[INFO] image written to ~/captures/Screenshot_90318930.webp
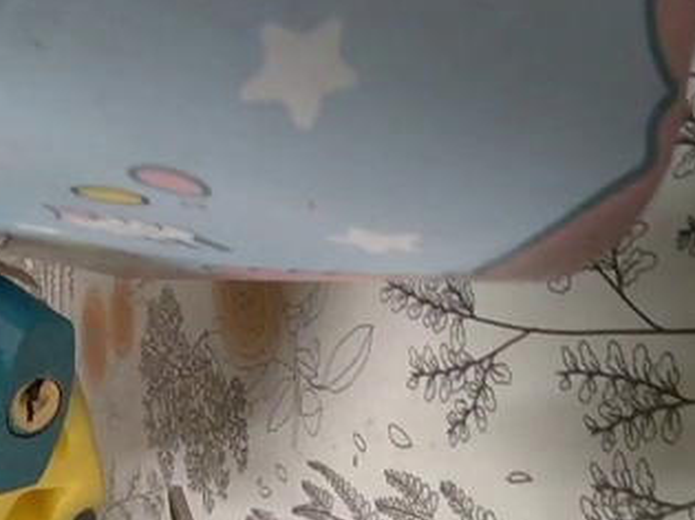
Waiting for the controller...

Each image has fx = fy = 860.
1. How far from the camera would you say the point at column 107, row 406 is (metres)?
0.314 metres
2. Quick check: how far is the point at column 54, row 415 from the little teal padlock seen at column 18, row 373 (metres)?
0.011 metres
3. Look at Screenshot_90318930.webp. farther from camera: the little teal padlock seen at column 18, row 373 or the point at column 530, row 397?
the point at column 530, row 397
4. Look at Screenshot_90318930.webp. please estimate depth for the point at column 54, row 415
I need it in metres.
0.110 metres
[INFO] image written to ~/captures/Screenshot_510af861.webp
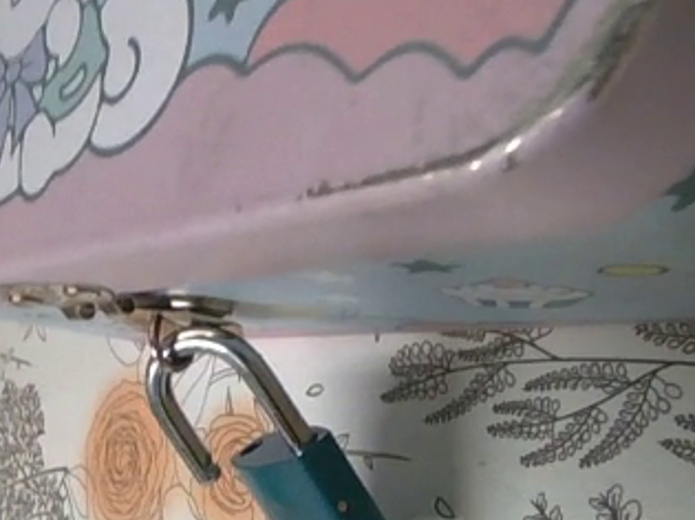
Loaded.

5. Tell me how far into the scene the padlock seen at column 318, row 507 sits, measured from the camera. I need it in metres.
0.126 metres
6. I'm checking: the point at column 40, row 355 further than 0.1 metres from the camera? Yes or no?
yes
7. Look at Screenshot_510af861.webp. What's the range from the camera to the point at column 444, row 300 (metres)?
0.111 metres
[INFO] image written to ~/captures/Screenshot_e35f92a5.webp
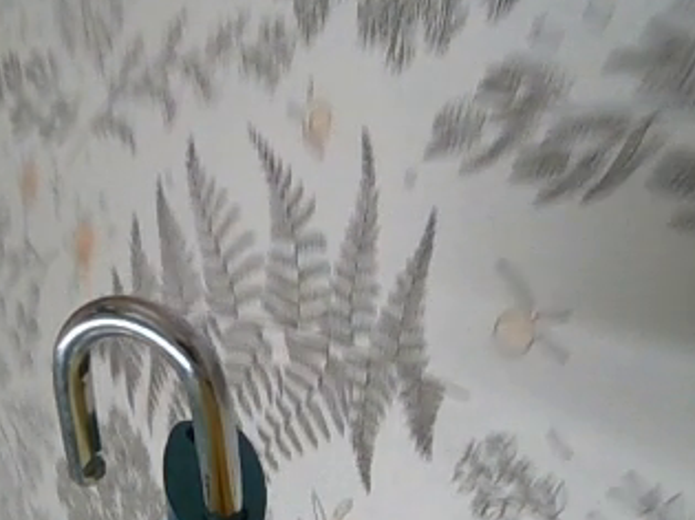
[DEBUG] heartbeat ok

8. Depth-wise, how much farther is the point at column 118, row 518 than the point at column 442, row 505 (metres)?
0.094 metres
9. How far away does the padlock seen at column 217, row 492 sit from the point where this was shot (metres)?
0.092 metres
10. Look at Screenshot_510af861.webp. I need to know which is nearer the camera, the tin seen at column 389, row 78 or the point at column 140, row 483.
the tin seen at column 389, row 78
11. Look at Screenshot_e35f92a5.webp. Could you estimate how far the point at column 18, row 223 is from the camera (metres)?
0.342 metres
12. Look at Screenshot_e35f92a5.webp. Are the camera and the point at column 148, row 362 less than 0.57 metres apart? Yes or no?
yes
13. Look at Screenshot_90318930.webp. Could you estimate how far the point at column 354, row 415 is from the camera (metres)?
0.164 metres
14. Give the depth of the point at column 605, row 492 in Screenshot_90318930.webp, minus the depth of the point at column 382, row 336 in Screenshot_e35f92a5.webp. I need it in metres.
-0.076 metres
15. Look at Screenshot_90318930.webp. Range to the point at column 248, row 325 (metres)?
0.205 metres
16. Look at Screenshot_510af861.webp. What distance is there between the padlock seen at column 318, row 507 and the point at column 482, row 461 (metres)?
0.028 metres
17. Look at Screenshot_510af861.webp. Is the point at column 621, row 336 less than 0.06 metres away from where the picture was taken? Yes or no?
no
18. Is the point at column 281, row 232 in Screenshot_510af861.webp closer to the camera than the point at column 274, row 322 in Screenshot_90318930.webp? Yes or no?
yes
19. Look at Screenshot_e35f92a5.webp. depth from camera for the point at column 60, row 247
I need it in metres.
0.312 metres
